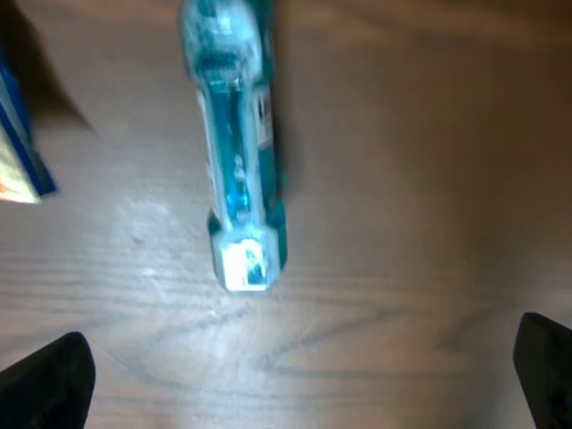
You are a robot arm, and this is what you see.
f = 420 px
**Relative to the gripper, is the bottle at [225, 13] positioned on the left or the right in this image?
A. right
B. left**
B.

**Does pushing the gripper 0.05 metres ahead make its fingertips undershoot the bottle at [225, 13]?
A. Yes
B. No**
A.

